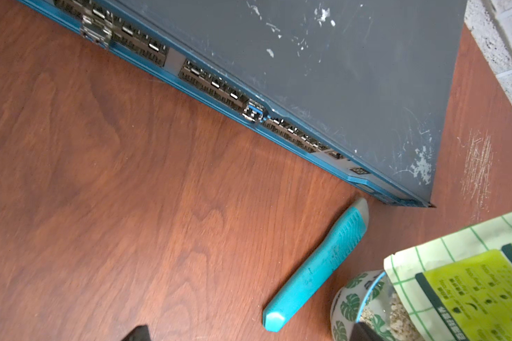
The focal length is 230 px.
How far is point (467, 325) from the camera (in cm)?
16.2
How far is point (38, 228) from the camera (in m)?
0.133
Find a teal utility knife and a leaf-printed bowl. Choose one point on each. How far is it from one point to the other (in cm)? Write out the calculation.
Teal utility knife: pixel (346, 232), depth ≈ 23.4 cm
Leaf-printed bowl: pixel (367, 290), depth ≈ 19.9 cm
Offset in the image plane ≈ 4.2 cm
Depth offset = 23.4 − 19.9 = 3.5 cm
Straight-line distance = √(offset in the image plane² + depth offset²) = √(4.2² + 3.5²) = 5.5 cm
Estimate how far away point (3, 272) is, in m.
0.127
